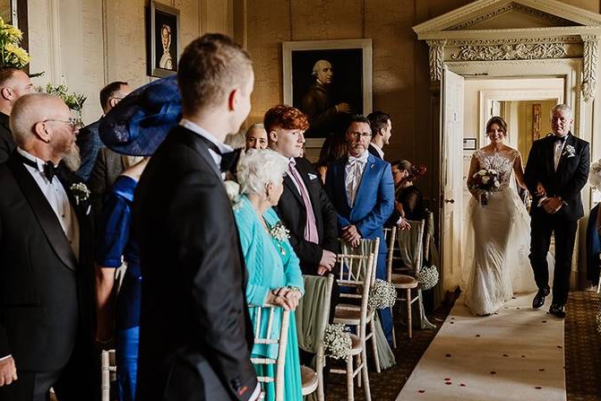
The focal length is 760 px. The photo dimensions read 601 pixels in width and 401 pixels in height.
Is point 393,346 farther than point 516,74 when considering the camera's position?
No

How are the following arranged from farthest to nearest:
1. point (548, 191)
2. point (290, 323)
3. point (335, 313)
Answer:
point (548, 191) → point (335, 313) → point (290, 323)

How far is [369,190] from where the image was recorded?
5561mm

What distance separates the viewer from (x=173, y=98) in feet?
8.15

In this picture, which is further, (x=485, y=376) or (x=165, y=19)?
(x=165, y=19)

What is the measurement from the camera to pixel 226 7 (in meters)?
9.11

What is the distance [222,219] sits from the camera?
1.90 m

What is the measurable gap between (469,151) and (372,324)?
511cm

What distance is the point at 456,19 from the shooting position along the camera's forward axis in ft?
26.8

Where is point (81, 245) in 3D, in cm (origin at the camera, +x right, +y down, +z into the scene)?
(-83, 17, 292)

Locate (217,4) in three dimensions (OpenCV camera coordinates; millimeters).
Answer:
(-958, -2266, 8912)

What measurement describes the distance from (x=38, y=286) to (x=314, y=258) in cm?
189

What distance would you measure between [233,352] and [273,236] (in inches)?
62.2

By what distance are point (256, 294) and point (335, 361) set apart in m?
2.18

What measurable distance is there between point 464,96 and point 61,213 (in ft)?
22.5

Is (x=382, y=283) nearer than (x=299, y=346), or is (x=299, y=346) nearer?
(x=299, y=346)

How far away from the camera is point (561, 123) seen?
22.6 feet

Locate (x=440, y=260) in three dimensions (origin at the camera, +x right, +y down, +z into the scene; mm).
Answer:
(1425, 612, 7694)

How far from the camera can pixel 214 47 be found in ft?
6.38

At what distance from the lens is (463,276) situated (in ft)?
27.7

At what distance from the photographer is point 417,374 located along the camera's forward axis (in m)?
5.36

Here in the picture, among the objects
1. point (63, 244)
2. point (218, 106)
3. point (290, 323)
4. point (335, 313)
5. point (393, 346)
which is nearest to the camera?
point (218, 106)

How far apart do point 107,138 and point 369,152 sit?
3724 mm
